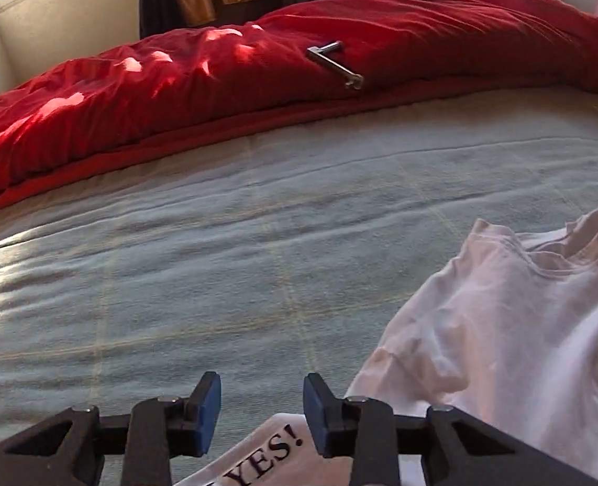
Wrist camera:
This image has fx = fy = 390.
I need to know: is the spot at pixel (61,231) over 200 mm from the camera? Answer yes or no.
Yes

I need to know: is the spot at pixel (110,424) over 50 mm from the camera? Answer yes or no.
Yes

Under 500 mm from the camera, the spot at pixel (88,377)? Answer yes or no.
Yes

Calculate the distance from the spot at pixel (110,424) to the spot at pixel (239,118). Give it in millimeters. A rough figure will do.
It comes to 528 mm.

How far does the spot at pixel (136,37) lie from the point of view of this shot in millimeters? A rough figure will do.
It's roughly 1811 mm from the lens.

What's the depth of the spot at pixel (239,118) in this frame in millimeters? A rough figure will do.
I'd say 555 mm.

What distance is the spot at pixel (174,410) from the camera at in millimeters? A rough figure will do.
Its depth is about 93 mm.

